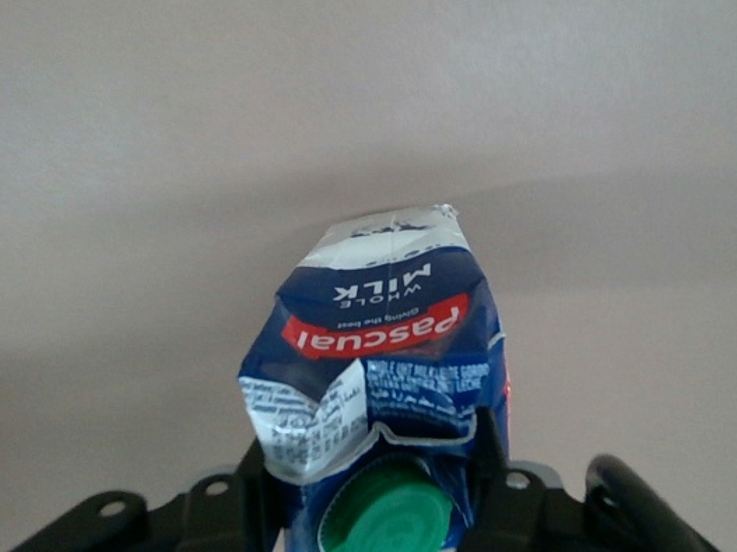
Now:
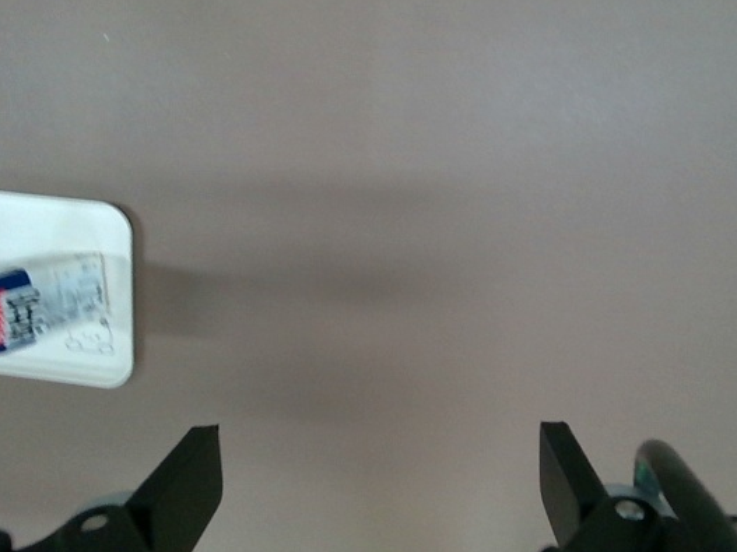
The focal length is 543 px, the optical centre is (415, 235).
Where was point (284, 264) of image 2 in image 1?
[122, 369]
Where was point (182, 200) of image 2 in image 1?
out of view
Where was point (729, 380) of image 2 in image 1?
out of view
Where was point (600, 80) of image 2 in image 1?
[476, 16]
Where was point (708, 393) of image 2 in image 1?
[732, 412]
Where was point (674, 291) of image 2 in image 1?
[654, 287]
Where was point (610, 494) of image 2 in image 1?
on the gripper
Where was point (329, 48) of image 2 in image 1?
[88, 62]
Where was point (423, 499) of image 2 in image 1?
out of view
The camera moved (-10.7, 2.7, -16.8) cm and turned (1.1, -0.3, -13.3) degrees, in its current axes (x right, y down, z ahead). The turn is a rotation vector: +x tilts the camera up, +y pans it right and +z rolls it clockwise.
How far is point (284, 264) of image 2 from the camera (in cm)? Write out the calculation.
Same point in image 1: (122, 369)
Lens distortion: small
Without the rotation = (122, 369) rotated by (-1.1, 0.3, 13.3) degrees = (100, 309)
Shift in x = 100 - 284 = -184 px
Pixels from centre = 100 - 415 = -315 px
Depth = (focal length * move right - pixels from centre * move ahead) / shift = (543 * (-10.7) - (-315) * (-16.8)) / (-184) = (-5810.1 - 5292) / (-184) = -11102.1 / (-184) = 60.3 cm
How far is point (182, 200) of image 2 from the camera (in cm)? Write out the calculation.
Same point in image 1: out of view, so can't triangulate
Estimated depth ≈ 59.5 cm
